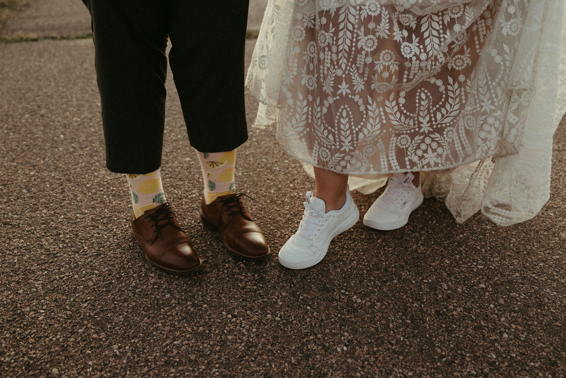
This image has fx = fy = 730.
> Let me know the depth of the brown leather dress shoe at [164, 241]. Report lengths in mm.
1625 millimeters
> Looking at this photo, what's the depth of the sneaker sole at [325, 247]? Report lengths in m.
1.656 meters
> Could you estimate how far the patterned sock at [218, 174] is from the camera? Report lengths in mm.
1708 millimeters
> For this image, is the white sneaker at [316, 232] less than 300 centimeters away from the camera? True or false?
true
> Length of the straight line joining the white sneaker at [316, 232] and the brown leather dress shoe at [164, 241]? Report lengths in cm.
34.3 centimeters
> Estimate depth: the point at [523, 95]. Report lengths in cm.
151.2 centimeters
